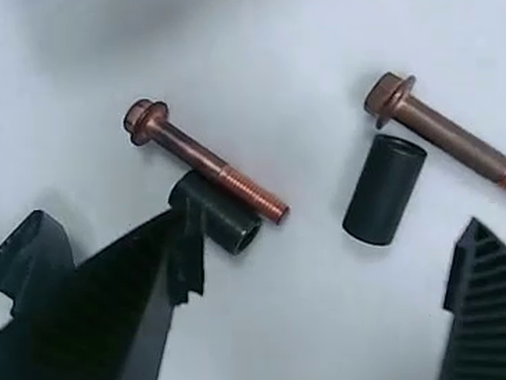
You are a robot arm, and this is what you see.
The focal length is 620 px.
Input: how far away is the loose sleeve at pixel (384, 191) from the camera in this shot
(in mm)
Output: 199 mm
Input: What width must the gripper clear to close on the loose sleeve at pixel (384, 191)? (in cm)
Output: 1.7 cm
